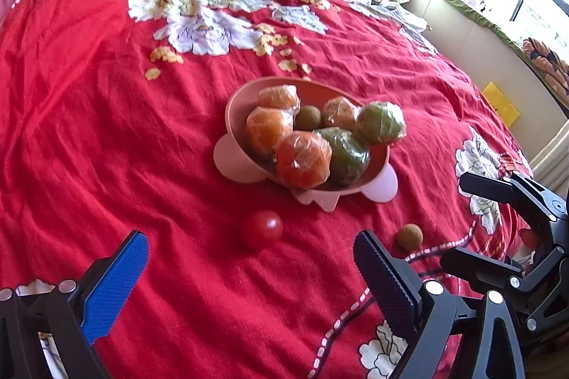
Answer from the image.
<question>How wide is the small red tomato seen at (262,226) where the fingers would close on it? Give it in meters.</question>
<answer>0.03 meters</answer>
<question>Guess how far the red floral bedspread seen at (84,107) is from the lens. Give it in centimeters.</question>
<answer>21 centimeters</answer>
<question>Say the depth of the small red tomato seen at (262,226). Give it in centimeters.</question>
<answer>16 centimeters</answer>
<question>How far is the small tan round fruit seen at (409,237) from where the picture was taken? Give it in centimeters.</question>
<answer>18 centimeters</answer>
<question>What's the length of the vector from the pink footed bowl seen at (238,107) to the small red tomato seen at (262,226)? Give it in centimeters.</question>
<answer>11 centimeters</answer>
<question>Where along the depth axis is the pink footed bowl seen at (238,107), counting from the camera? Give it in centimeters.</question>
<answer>23 centimeters</answer>
